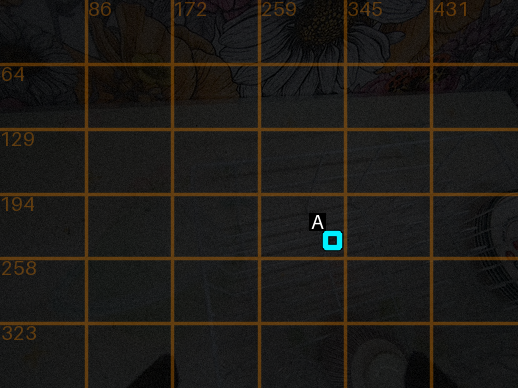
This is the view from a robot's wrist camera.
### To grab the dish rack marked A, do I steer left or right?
Right.

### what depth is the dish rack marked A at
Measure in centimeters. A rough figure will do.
41 cm.

